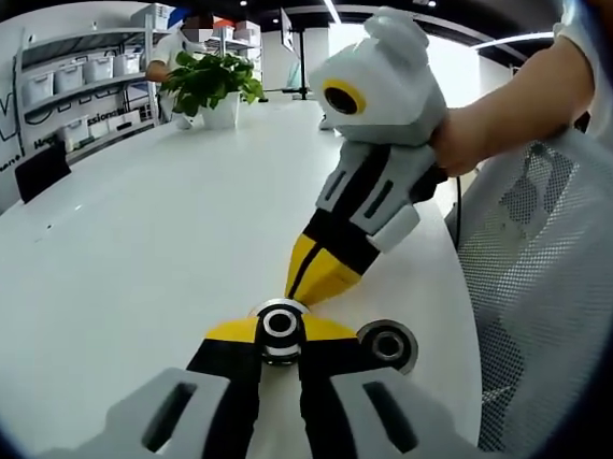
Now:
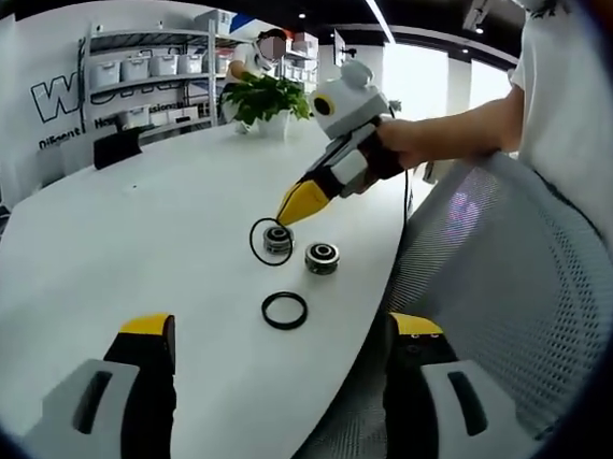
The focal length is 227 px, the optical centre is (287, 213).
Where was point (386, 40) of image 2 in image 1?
[331, 20]
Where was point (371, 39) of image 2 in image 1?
[315, 21]
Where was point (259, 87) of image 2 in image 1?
[200, 68]
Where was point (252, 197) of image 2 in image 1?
[203, 224]
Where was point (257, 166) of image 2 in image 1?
[206, 167]
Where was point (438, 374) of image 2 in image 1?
on the gripper
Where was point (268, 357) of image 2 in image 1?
out of view
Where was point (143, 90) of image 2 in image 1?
[81, 101]
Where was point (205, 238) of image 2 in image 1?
[135, 336]
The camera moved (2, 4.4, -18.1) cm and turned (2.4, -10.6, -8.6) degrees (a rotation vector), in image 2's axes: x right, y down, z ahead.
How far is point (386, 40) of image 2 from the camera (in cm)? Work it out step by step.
Match in image 1: (331, 20)
Lens distortion: too large to triangulate
Depth by eye ≈ 407.5 cm
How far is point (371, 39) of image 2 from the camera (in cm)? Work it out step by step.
Match in image 1: (315, 21)
Lens distortion: too large to triangulate
Depth by eye ≈ 424.0 cm
